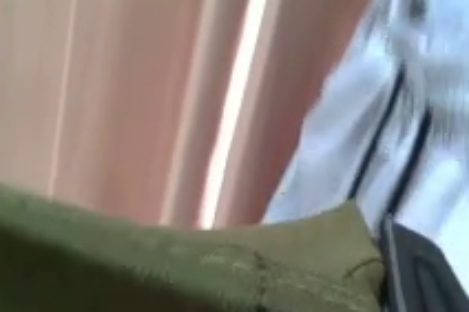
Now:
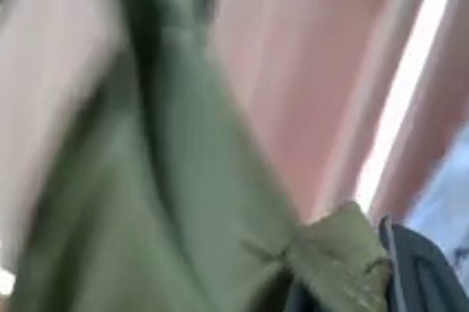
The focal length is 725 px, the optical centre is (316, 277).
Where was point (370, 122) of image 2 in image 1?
[209, 106]
